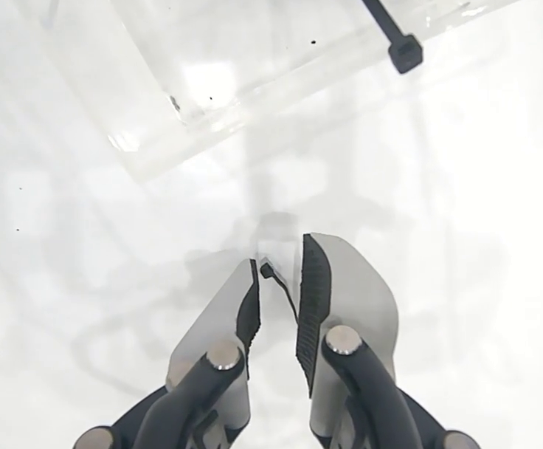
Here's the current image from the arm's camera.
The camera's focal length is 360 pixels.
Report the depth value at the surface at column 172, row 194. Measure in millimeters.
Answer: 123 mm
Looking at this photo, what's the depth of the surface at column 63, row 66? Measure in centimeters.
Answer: 10.4 cm
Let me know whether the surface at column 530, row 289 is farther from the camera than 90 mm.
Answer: yep
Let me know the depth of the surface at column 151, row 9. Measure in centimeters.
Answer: 9.7 cm
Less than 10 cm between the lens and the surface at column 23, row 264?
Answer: nope
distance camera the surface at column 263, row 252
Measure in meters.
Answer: 0.134 m
